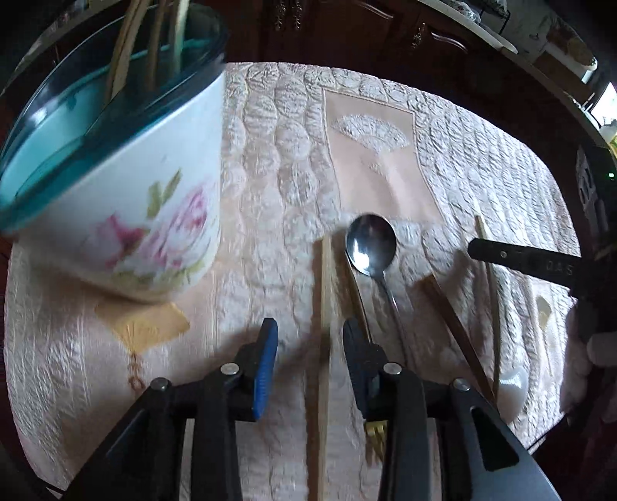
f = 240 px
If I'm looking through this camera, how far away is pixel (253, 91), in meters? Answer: 0.170 meters
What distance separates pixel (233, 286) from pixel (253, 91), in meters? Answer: 0.175 meters
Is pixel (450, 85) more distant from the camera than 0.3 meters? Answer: Yep
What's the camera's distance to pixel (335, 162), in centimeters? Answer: 18.4 centimeters
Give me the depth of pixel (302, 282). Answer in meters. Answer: 0.143 meters
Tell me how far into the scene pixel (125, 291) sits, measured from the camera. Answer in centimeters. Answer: 8.9 centimeters
